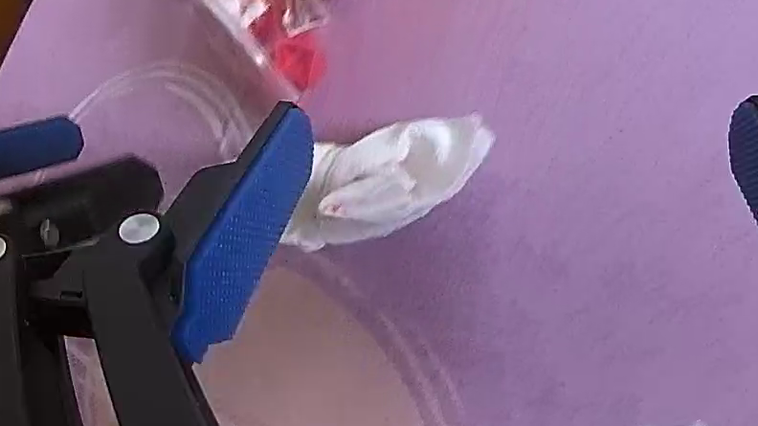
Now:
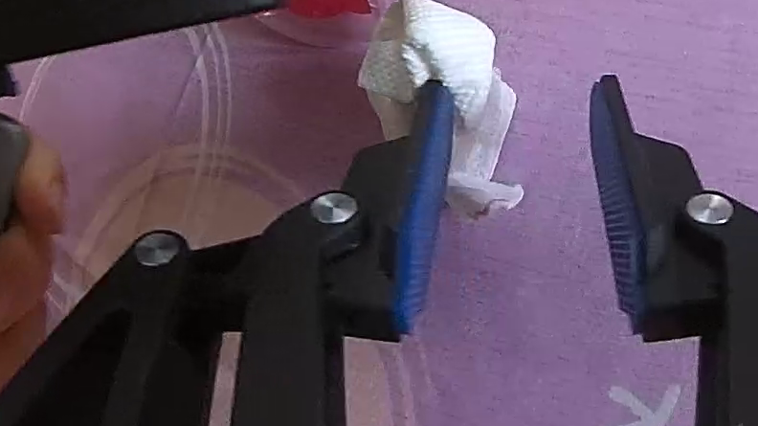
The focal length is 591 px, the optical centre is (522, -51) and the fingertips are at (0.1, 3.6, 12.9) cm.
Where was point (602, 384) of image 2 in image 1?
[631, 425]
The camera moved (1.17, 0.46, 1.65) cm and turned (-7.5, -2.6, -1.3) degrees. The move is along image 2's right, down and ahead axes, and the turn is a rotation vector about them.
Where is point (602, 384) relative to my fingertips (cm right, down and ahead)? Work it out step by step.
Same point in image 1: (631, 425)
Lens distortion: too large to triangulate
Depth by eye ≈ 11.4 cm
Right of the camera ≈ 1.9 cm
Down from the camera ≈ 10.6 cm
Offset = (right, down, depth) − fingertips = (1.9, 10.6, 11.4) − (0.1, 3.6, 12.9) = (1.8, 7.0, -1.5) cm
Between the fingers? no
